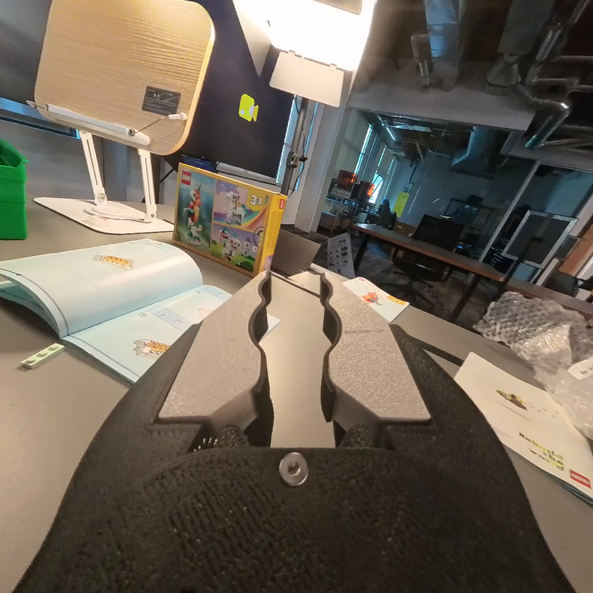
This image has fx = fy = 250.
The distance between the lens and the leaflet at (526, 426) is 10 inches.
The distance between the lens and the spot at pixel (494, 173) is 193 inches.
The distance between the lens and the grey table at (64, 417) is 6 inches.
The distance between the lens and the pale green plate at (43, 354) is 7 inches.
